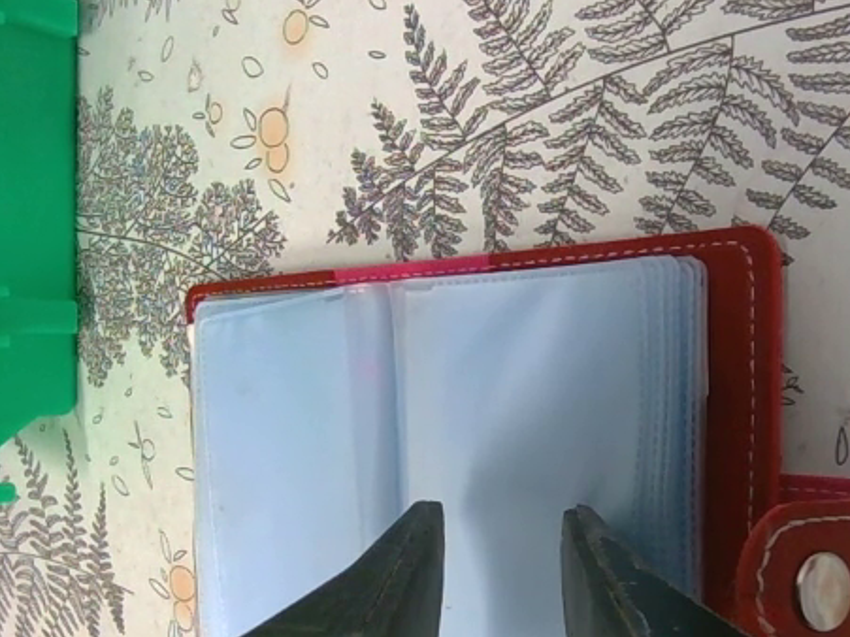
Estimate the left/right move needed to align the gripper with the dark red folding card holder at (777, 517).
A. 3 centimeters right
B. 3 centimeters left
A.
